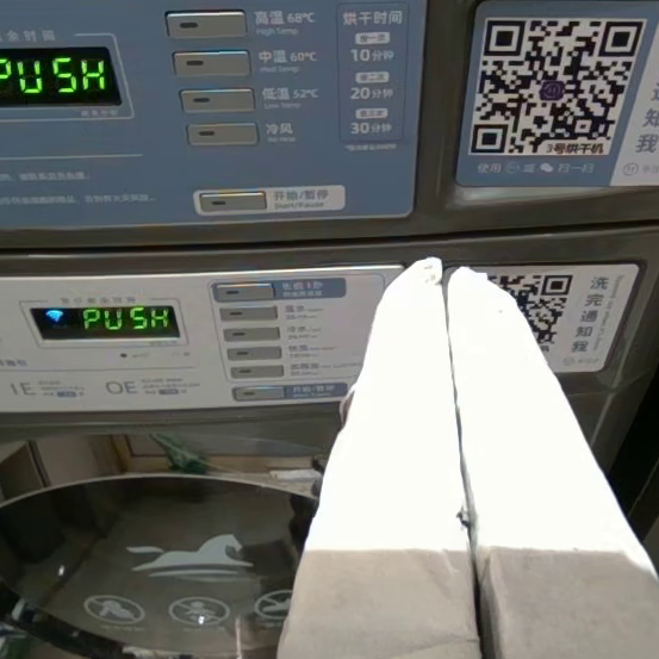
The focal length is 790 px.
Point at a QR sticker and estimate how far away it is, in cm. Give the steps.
Pixel: (554, 63)
Opposite edges: (478, 85), (627, 87)
Size in the image = √((627 - 478)² + (87 - 85)²) = 149 px
True size ≈ 6.1 cm
Depth = focal length × true size / size in the image = 790 × 6.1 / 149 = 32.3 cm
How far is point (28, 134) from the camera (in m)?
0.303
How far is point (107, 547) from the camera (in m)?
0.621
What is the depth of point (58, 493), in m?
0.575
